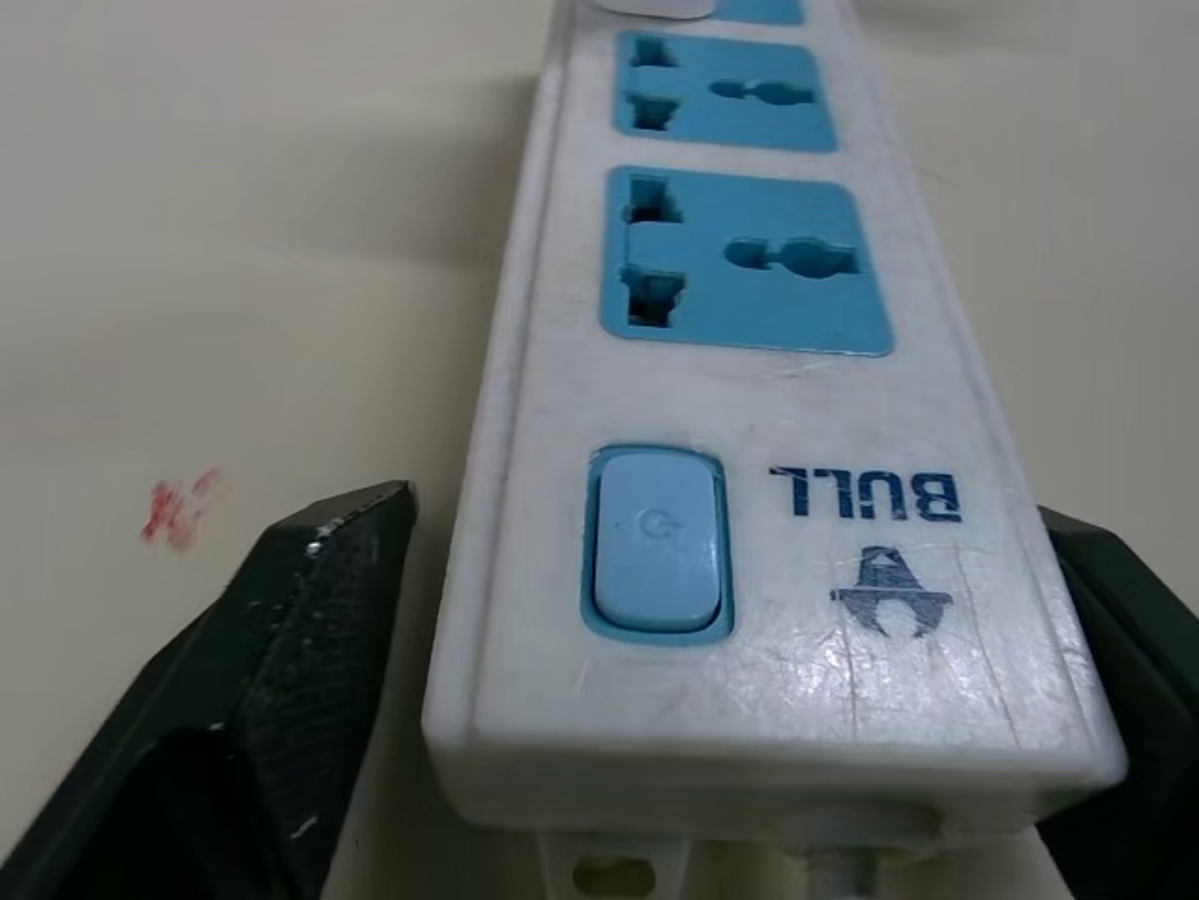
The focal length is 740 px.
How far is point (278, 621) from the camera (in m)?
0.063
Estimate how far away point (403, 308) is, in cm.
12.6
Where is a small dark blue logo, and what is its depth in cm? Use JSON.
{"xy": [885, 576], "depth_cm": 6.9}
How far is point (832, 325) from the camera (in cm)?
9.0
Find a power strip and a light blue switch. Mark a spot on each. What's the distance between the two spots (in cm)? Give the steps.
Power strip: pixel (755, 604), depth ≈ 6.7 cm
Light blue switch: pixel (656, 516), depth ≈ 7.2 cm
Offset in the image plane ≈ 1.2 cm
Depth offset = 7.2 − 6.7 = 0.5 cm
Straight-line distance = √(offset in the image plane² + depth offset²) = √(1.2² + 0.5²) = 1.3 cm
